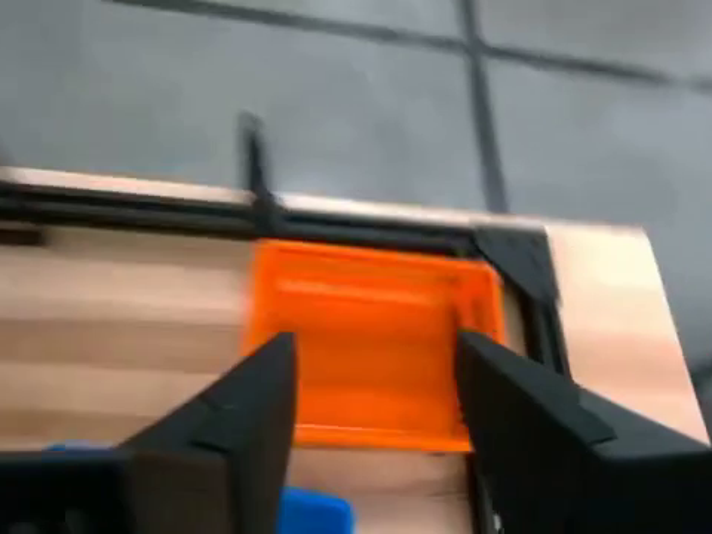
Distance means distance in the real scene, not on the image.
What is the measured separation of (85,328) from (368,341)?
18.2 cm

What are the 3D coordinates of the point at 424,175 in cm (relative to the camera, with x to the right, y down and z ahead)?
(20.4, -27.2, 145.2)

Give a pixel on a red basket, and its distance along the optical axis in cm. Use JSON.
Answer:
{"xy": [374, 341], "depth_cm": 32.8}

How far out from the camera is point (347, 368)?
0.317 metres

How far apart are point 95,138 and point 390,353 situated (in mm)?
1328

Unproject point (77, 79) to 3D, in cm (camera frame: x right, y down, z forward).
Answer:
(-83.3, -56.2, 140.6)

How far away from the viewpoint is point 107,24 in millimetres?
1511

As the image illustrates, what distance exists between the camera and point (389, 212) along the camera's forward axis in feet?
1.190

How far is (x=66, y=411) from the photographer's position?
0.275 metres

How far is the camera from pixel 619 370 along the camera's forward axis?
0.353 meters

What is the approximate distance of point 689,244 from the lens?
1476mm

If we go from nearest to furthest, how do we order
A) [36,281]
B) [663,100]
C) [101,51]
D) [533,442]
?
[533,442] → [36,281] → [101,51] → [663,100]

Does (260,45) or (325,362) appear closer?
(325,362)

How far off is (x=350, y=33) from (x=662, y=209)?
1.159 metres

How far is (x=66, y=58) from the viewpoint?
1.430 m

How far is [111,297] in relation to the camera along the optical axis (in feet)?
1.008

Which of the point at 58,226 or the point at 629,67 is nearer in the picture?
the point at 58,226

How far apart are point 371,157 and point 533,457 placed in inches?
55.91
